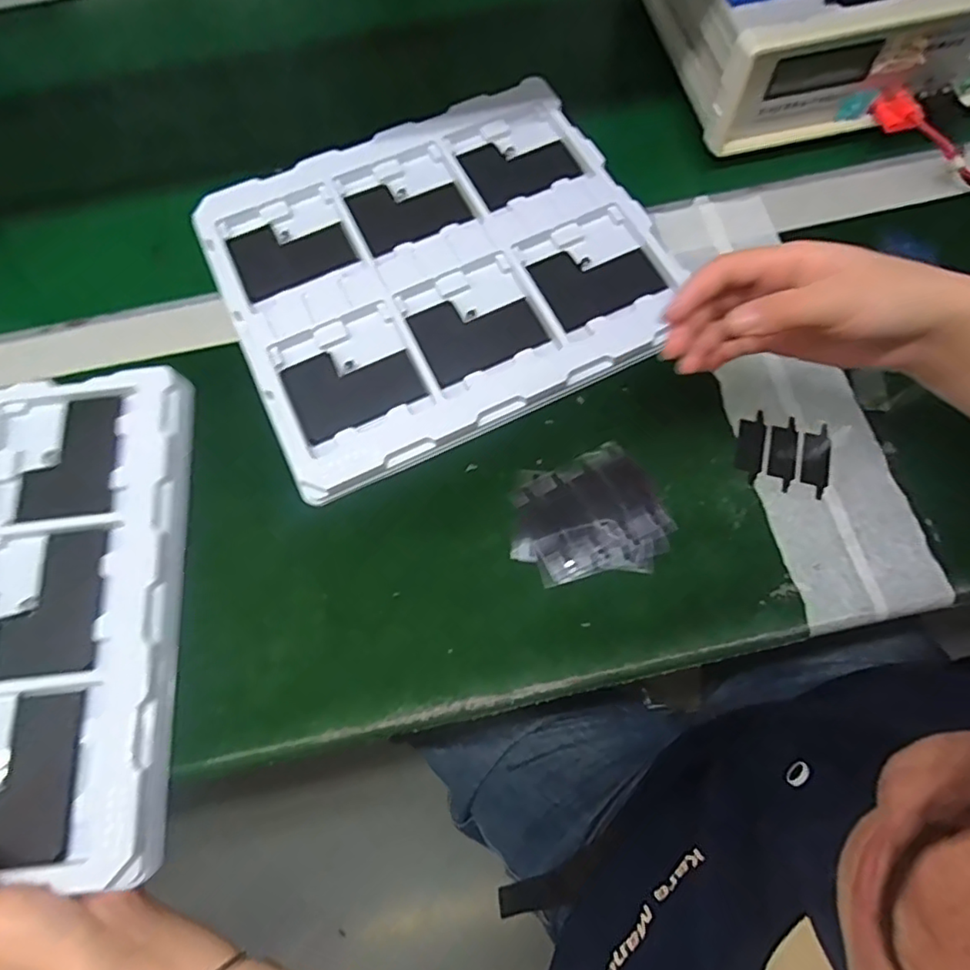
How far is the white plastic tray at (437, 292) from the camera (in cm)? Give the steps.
Endpoints: (249, 373), (648, 213)
Physical span ≈ 33.1 cm
Apparent span = √((648 - 249)² + (373 - 213)²) = 430 px
Focal length ≈ 590 px
Depth = focal length · physical span / apparent span = 590 · 33.1 / 430 = 45.4 cm
